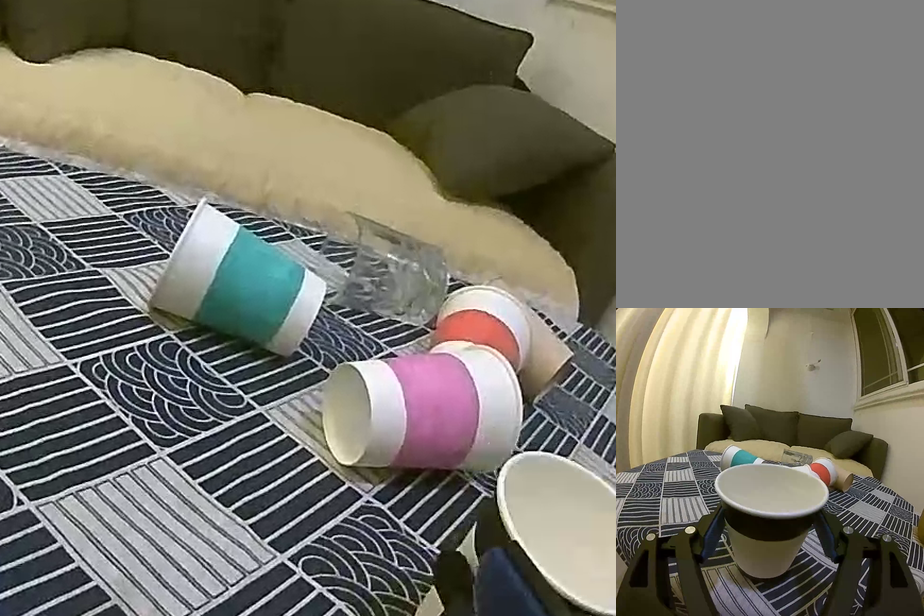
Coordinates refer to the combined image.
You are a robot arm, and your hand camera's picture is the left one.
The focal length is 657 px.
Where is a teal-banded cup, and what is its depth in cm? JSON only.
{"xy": [240, 291], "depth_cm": 37.5}
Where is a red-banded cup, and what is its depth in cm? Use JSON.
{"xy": [484, 323], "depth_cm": 41.5}
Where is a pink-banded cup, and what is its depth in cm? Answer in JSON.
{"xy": [421, 412], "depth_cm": 32.0}
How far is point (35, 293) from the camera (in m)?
0.374
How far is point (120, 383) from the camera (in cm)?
34.0
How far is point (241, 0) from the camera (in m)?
1.209
